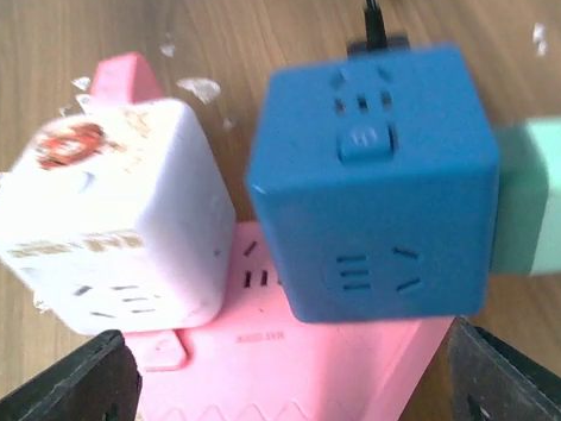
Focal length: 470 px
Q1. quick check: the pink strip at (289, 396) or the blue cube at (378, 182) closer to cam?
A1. The blue cube

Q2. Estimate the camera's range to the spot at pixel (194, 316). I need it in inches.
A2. 6.0 inches

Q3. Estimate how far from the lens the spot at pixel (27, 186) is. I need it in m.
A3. 0.137 meters

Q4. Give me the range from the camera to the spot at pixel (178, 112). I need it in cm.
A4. 14.8 centimeters

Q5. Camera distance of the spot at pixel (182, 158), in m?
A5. 0.140 meters

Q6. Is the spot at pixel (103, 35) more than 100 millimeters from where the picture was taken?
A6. Yes

